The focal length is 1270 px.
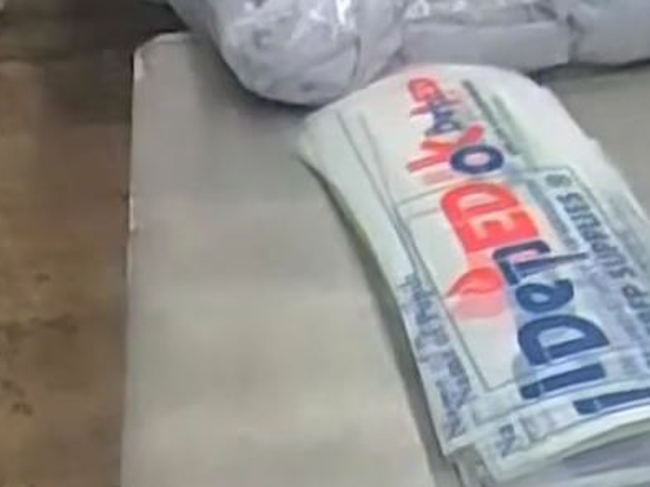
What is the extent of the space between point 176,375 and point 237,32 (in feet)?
0.64

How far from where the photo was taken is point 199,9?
0.74 metres

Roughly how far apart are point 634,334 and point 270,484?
0.489ft

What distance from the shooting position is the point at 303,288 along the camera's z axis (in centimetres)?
56.2

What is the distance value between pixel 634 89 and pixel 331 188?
19.5 cm

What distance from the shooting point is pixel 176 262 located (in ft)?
1.92

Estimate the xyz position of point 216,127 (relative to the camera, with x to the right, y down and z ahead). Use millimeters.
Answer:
(-56, -60, 688)

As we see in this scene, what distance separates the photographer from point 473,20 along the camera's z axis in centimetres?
66.1

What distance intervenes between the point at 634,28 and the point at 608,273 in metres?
0.22

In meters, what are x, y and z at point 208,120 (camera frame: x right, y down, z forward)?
(-0.061, -0.064, 0.693)

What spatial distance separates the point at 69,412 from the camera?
1674mm

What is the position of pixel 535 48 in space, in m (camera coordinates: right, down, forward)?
(0.111, -0.102, 0.675)

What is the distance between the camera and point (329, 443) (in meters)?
0.49

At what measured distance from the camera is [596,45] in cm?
68.2

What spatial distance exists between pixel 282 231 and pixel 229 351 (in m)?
0.08

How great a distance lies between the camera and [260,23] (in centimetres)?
65.7

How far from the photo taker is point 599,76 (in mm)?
698

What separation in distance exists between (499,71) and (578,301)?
0.20 metres

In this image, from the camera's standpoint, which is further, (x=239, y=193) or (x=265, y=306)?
(x=239, y=193)
